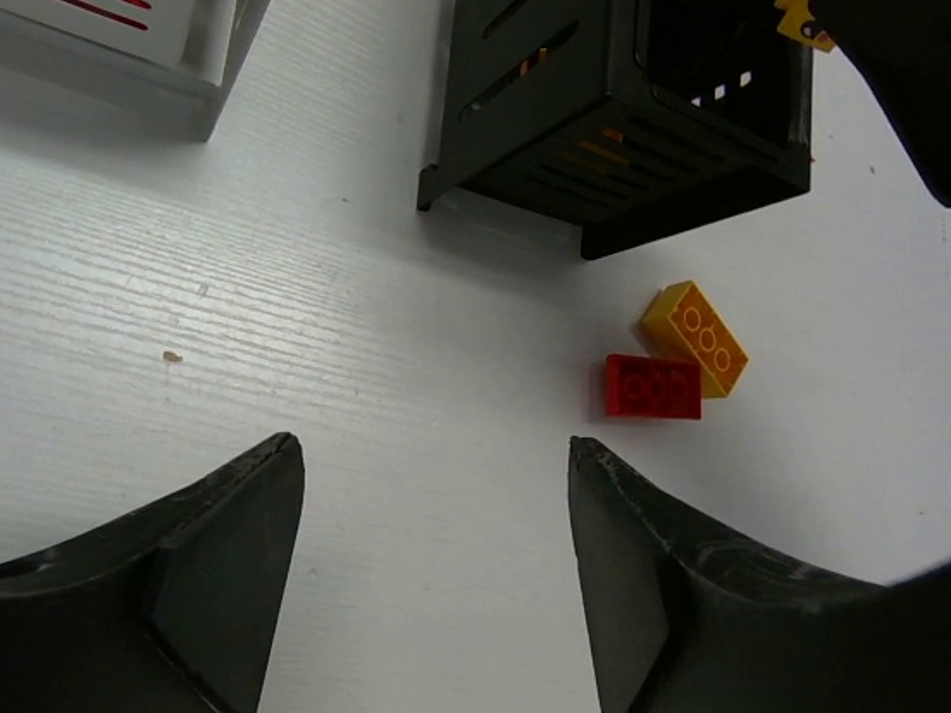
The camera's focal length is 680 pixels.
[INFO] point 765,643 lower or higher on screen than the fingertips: Lower.
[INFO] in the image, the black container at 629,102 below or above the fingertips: Above.
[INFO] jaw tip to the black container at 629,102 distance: 13.6 centimetres.
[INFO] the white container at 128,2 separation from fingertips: 17.5 centimetres.
